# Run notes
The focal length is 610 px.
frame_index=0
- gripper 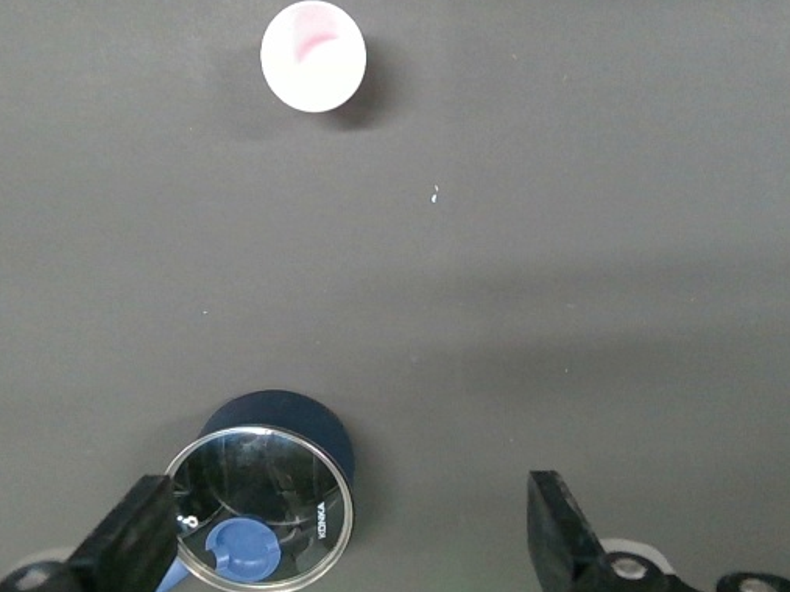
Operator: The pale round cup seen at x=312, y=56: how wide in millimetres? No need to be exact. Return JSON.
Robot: {"estimate_mm": 78}
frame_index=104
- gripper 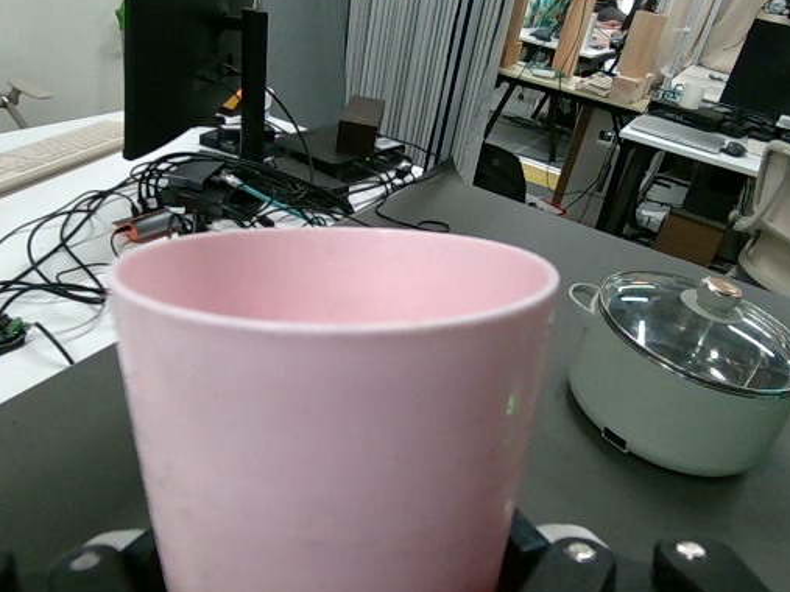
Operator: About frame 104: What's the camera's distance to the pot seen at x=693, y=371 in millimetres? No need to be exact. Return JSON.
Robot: {"estimate_mm": 606}
